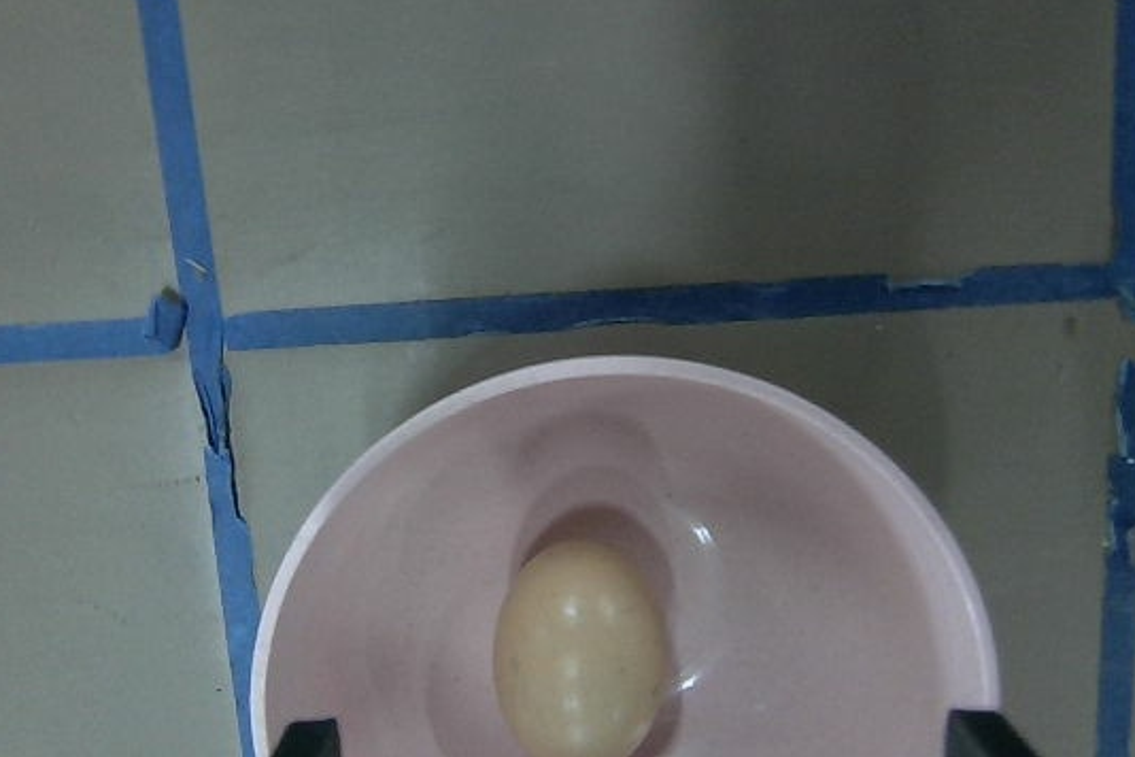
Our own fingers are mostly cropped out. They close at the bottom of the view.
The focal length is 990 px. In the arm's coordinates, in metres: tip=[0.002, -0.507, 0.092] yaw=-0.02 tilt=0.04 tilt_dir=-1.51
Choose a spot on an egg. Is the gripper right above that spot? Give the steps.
Egg: at (579, 651)
Spot straight below the gripper: (612, 585)
Offset right in the image ≈ -0.008 m
Offset up in the image ≈ -0.014 m
Image right, in the arm's axes = (cos(yaw), sin(yaw)) = (cos(-0.02), sin(-0.02)) = (1.000, -0.020)
Image up, in the arm's axes = (-sin(yaw), cos(yaw)) = (0.020, 1.000)
Move = offset right × image right + offset up × image up = -0.008 × (1.000, -0.020) + (-0.014) × (0.020, 1.000) = (-0.008, -0.014) m
New position = tip + move = (0.002, -0.507) + (-0.008, -0.014) = (-0.006, -0.521) m
Length of the move = √((-0.008)² + (-0.014)²) = 0.016 m
Lined up (within 0.02 m)? 0.016 < 0.02, so yes
